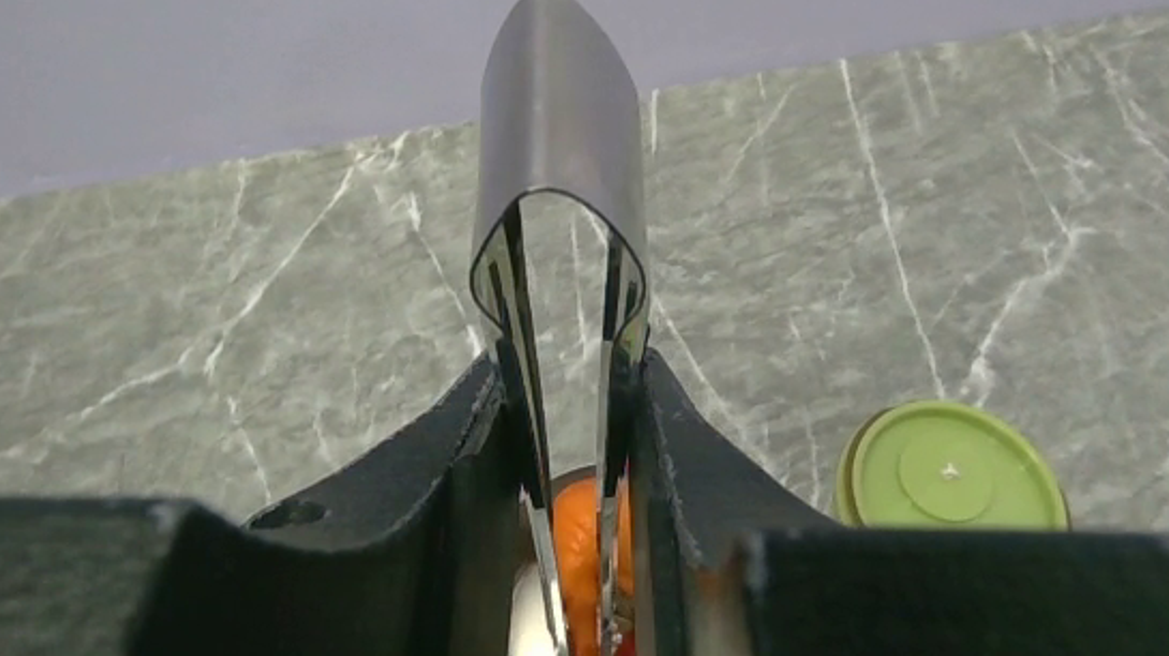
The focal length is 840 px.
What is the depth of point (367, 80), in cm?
53.9
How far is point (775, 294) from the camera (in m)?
0.500
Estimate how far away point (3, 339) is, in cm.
45.9
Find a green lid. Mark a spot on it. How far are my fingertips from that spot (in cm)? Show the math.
Where the fingertips would meet: pixel (581, 362), depth ~ 14.9 cm
Green lid: pixel (934, 461), depth ~ 42.5 cm
Ahead = object depth - fingertip depth = 42.5 - 14.9 = 27.6 cm
Right of the fingertips ~ 16.8 cm
Down from the fingertips ~ 8.4 cm
Distance = sqrt(ahead**2 + right**2 + down**2) = sqrt(27.6**2 + 16.8**2 + 8.4**2) = 33.4 cm
